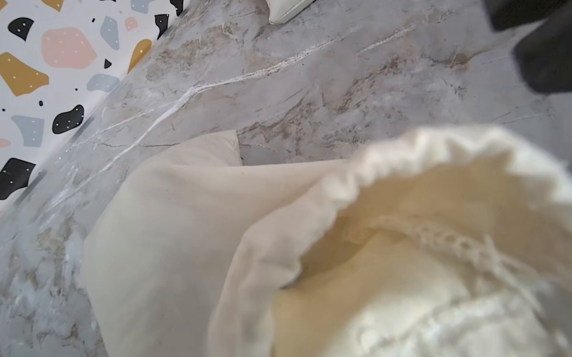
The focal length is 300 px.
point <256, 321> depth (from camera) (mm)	72
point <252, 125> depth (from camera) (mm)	315
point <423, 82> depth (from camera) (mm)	289
